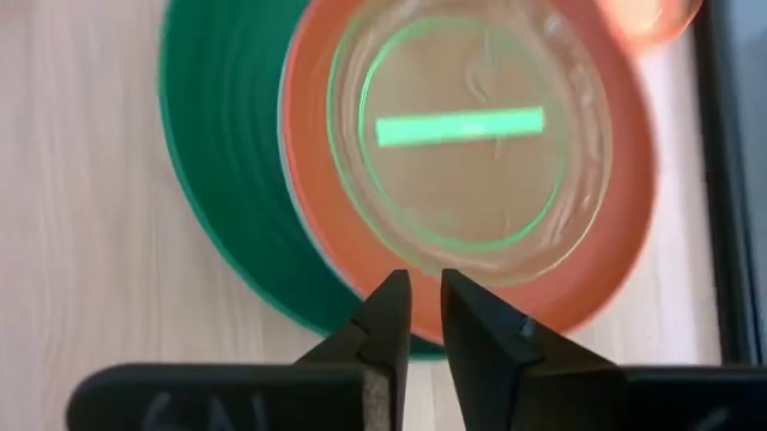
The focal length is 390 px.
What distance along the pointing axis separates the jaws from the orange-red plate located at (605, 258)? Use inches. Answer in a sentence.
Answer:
That'd be 3.4in.
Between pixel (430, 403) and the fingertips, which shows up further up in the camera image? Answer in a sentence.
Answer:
In the camera image, the fingertips appear further up.
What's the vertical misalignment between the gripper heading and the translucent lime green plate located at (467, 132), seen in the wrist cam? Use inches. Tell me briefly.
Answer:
Approximately 1.0in up.
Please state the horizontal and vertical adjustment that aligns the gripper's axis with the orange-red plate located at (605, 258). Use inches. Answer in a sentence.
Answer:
The sideways and vertical offset from the gripper's axis to the orange-red plate located at (605, 258) is 4.1in right and 1.4in down.
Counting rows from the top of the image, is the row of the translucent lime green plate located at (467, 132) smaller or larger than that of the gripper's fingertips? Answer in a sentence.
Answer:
The row number is smaller for the translucent lime green plate located at (467, 132).
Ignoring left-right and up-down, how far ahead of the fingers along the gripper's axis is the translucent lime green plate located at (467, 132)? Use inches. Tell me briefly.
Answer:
4.4in or so.
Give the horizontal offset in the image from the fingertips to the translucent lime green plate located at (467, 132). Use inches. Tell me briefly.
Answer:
Maybe 1.3in right.
